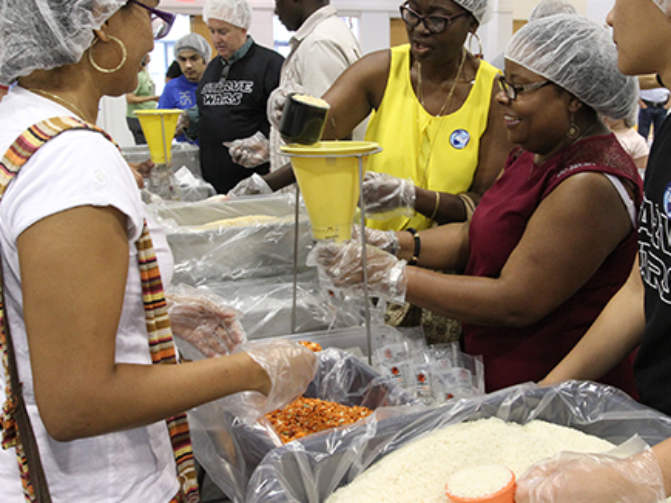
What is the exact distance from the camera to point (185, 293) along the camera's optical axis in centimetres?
142

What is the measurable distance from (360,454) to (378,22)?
10.6 meters

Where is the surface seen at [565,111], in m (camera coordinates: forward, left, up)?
(1.58, -0.51, 0.31)

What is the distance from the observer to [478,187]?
2153mm

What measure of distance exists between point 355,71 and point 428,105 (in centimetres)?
27

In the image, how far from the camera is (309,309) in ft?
6.83

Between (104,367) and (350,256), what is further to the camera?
(350,256)

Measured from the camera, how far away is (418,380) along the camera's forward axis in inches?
62.3

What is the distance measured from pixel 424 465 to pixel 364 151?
0.60 metres

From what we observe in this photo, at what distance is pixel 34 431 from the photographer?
0.93 metres

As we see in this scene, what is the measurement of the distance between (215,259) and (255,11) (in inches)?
342

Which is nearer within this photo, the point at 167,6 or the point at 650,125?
the point at 650,125

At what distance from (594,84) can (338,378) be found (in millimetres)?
847

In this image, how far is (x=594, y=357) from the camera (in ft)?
4.30

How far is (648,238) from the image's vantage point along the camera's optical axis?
3.56 ft

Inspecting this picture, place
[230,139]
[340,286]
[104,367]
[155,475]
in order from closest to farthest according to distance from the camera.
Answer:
[104,367] < [155,475] < [340,286] < [230,139]

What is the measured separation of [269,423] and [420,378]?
0.45m

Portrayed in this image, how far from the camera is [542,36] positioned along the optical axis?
1.56m

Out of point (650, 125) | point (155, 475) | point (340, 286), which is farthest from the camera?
point (650, 125)

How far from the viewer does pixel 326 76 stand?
288 cm

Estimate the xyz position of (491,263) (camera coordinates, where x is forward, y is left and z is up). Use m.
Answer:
(1.69, -0.37, -0.03)

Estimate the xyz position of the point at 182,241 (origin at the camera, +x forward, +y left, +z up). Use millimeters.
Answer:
(2331, 482, 33)

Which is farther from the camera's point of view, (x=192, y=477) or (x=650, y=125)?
(x=650, y=125)
